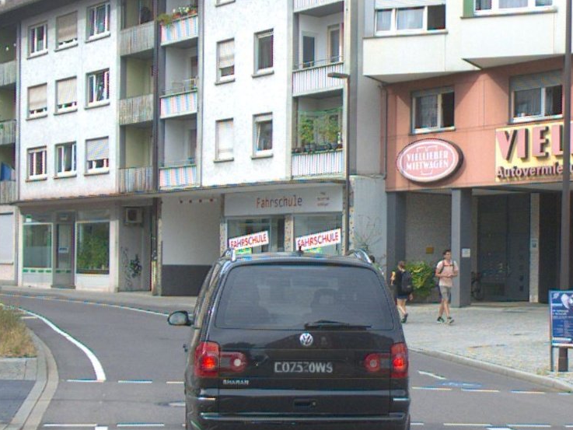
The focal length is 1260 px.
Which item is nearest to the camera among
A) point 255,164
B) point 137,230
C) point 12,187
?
point 255,164

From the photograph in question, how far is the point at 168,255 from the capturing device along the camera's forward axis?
166 feet

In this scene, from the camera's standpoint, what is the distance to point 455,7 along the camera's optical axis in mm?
38221

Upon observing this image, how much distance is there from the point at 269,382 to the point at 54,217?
167 feet

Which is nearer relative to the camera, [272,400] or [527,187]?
[272,400]

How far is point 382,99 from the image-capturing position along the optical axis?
41.7 meters

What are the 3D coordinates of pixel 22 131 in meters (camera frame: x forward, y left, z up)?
(61.74, 12.69, 3.85)

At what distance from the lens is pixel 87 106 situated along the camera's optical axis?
56440 mm

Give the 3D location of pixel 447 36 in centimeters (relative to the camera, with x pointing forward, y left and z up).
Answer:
(3824, -492, 518)

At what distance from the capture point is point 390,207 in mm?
41241

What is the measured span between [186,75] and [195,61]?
0.76m

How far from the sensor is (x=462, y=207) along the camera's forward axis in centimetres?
3862

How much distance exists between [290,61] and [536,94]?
10.1 meters

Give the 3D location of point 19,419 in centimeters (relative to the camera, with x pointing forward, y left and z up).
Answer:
(1380, 290, -212)

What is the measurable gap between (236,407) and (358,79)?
32864 mm

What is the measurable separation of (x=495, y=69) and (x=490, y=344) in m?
13.1

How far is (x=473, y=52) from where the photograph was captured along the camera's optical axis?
117ft

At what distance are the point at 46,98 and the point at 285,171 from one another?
1996 cm

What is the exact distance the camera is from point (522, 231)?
45.2 m

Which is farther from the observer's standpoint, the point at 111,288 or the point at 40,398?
the point at 111,288

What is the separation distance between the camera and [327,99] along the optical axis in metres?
43.2

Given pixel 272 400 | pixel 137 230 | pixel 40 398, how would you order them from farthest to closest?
pixel 137 230, pixel 40 398, pixel 272 400
